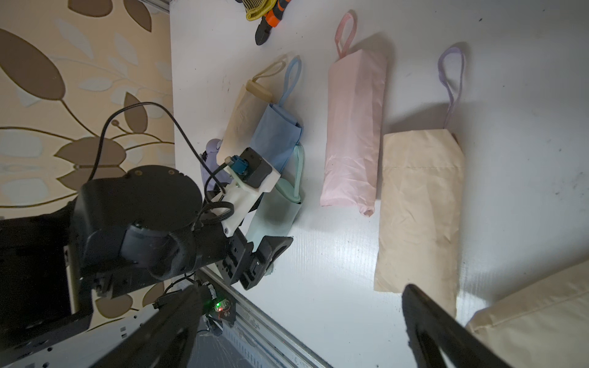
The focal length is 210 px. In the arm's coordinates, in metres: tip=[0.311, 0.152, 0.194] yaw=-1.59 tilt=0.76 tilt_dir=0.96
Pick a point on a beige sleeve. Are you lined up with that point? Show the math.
Beige sleeve: pixel (420, 207)
Going straight down, the gripper lands at: (391, 225)
Offset right in the image ≈ 0.026 m
Offset up in the image ≈ 0.020 m
Image right, in the arm's axes = (cos(yaw), sin(yaw)) = (cos(-1.59), sin(-1.59)) = (-0.019, -1.000)
Image up, in the arm's axes = (-sin(yaw), cos(yaw)) = (1.000, -0.019)
Move = offset right × image right + offset up × image up = 0.026 × (-0.019, -1.000) + 0.020 × (1.000, -0.019) = (0.020, -0.026) m
Target = tip + move = (0.311, 0.152) + (0.020, -0.026) = (0.331, 0.126) m
Length of the move = √(0.020² + (-0.026)²) = 0.033 m
Lined up (within 0.02 m)? 0.033 ≥ 0.02, so no
